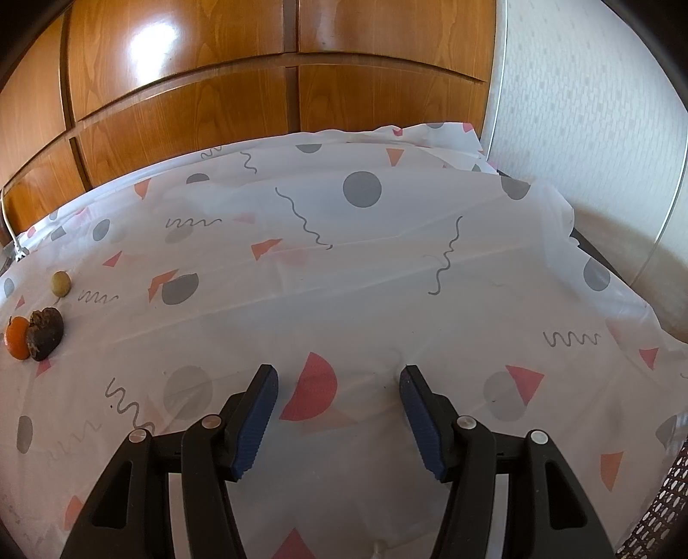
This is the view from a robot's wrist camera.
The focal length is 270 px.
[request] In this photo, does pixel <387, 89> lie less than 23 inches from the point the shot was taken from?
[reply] yep
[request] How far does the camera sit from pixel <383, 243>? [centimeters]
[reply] about 19 centimeters
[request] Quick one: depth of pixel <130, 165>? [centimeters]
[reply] about 29 centimeters
